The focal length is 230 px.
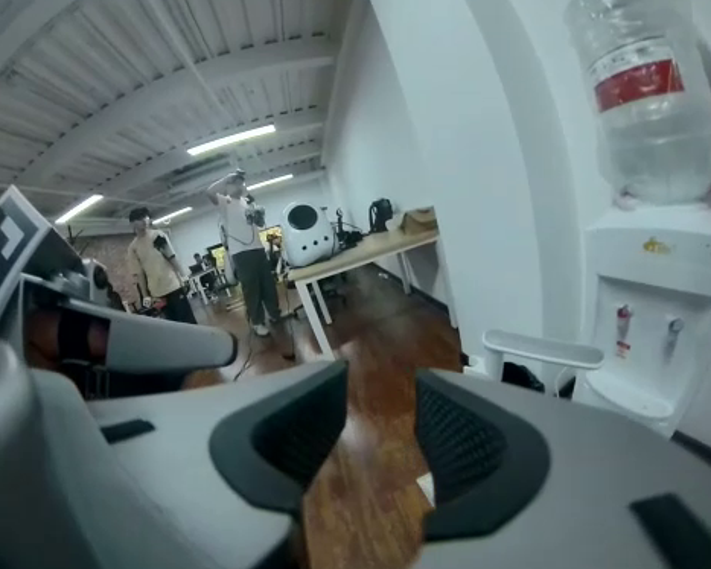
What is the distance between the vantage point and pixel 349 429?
3.587 feet

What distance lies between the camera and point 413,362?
140.5 cm

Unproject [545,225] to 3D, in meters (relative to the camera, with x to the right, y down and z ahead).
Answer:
(0.528, -0.148, 0.495)

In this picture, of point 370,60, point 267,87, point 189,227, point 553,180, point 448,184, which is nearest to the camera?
point 553,180

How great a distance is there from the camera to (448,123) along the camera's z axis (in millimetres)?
639

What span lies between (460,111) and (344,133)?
272.7cm

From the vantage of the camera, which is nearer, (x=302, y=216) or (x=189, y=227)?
(x=302, y=216)

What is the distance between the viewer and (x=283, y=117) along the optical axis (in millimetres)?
3276

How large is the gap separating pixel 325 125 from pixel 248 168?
2.123 meters

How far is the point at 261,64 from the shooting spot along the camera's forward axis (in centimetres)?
160.9

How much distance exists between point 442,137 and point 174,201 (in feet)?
21.089

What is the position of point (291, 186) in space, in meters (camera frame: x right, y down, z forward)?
(-1.554, -2.269, 5.036)

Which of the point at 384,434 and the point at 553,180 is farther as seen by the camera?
the point at 384,434

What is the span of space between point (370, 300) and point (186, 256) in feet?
16.753

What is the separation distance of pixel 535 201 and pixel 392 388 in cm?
116.6

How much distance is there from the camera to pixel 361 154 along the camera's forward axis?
2.417 meters

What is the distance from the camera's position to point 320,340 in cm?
140.0

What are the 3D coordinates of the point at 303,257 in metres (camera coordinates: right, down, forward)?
(-0.303, -0.151, 1.324)

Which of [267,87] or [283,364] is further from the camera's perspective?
[267,87]

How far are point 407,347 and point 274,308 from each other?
1.791 meters

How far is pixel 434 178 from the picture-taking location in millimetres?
871

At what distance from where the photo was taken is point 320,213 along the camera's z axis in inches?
53.34

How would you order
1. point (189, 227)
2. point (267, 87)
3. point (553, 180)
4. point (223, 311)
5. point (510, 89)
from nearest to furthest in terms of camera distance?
1. point (510, 89)
2. point (553, 180)
3. point (267, 87)
4. point (223, 311)
5. point (189, 227)
